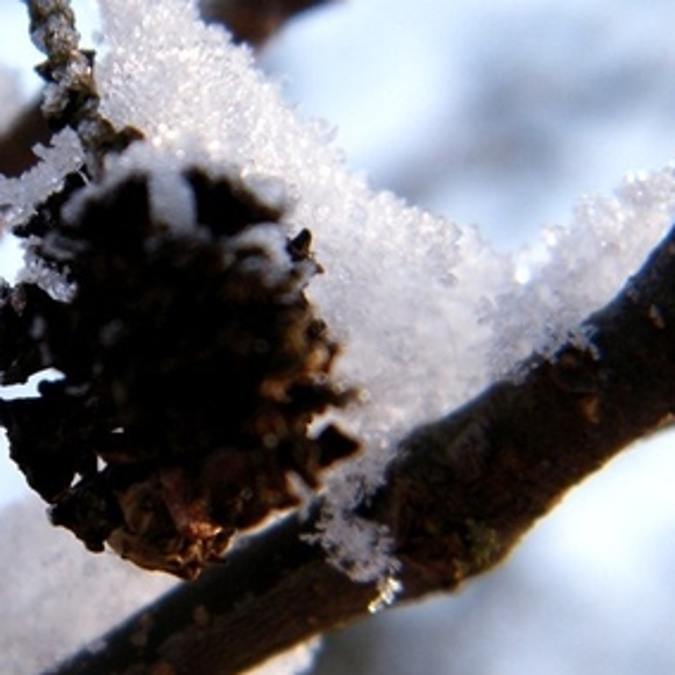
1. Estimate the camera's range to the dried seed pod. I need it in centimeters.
8.3
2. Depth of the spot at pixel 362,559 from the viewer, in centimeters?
10.9
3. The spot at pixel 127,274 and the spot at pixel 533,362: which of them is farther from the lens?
spot at pixel 533,362
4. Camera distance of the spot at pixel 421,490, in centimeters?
10.9
